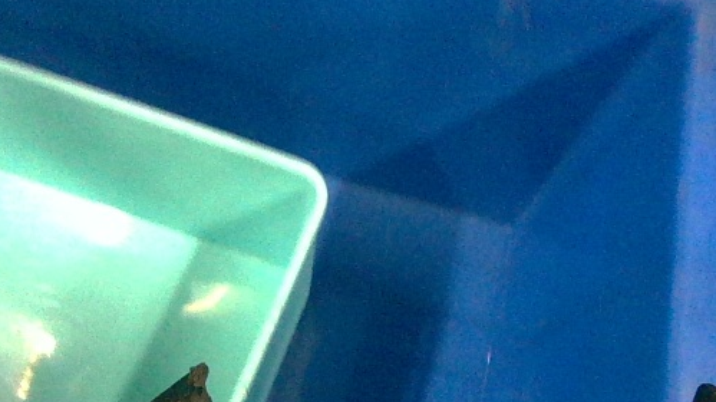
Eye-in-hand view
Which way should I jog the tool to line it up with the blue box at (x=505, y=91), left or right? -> Right
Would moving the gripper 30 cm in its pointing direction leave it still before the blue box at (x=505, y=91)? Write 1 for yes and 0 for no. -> 0
